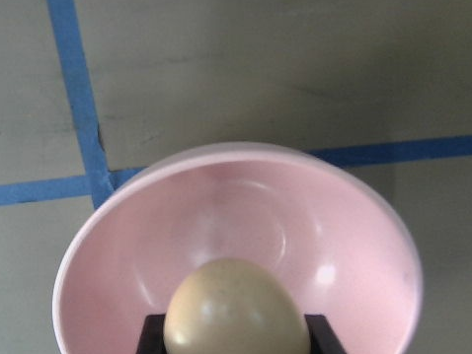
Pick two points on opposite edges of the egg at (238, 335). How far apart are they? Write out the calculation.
Real size: about 4.4 cm
Opposite edges: (164, 335), (308, 335)
Size in pixels = 308 - 164 = 144 px
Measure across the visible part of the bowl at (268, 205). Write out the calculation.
Real size: about 12.3 cm
Opposite edges: (60, 269), (415, 249)
Size in pixels = sqrt((415 - 60)^2 + (269 - 249)^2) = 356 px
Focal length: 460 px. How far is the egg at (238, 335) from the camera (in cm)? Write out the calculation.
Depth = focal length * real size / size in pixels = 460 * 4.4 / 144 = 14.1 cm
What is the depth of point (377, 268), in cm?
18.1
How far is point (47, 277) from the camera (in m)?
0.22
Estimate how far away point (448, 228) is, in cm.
22.0
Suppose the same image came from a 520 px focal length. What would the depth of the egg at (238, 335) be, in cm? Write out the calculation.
Depth = focal length * real size / size in pixels = 520 * 4.4 / 144 = 15.9 cm
